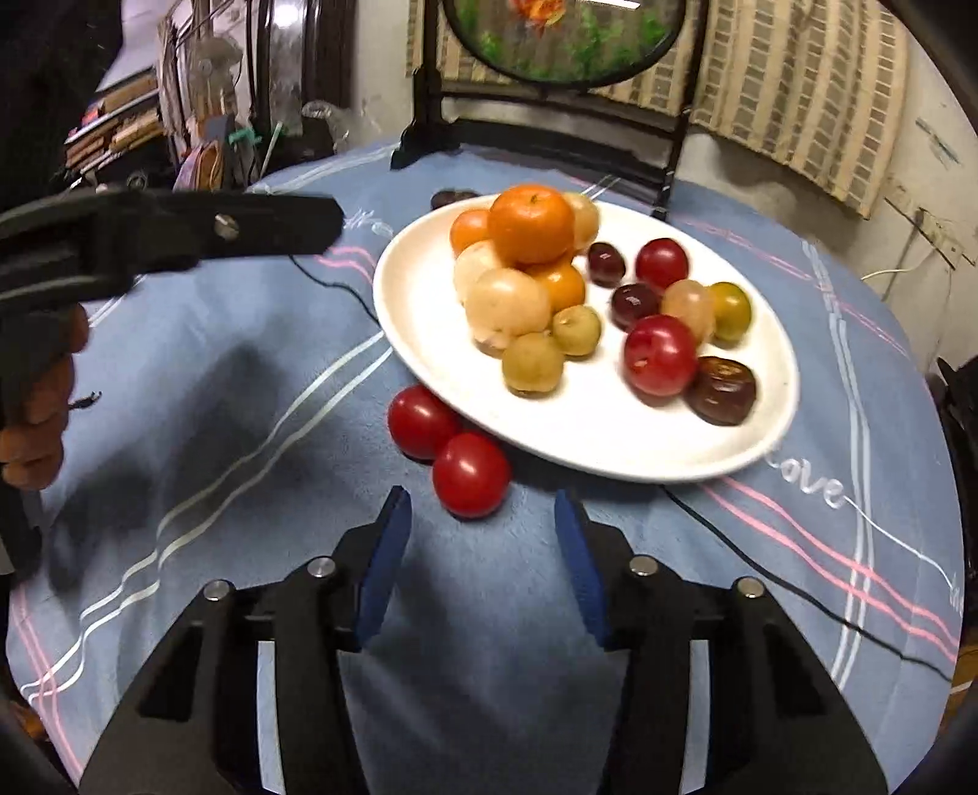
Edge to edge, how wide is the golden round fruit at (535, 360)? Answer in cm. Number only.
2.7
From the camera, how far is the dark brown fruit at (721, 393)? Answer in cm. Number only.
15.4
